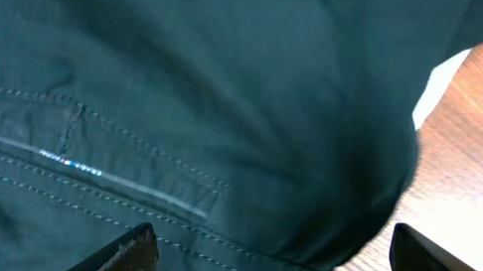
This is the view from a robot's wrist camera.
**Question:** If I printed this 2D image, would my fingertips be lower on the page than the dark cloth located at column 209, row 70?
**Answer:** Yes.

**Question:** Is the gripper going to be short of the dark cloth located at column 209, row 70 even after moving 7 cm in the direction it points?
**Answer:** Yes.

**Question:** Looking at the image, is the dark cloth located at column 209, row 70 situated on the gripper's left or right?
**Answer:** Going by the photo, left.

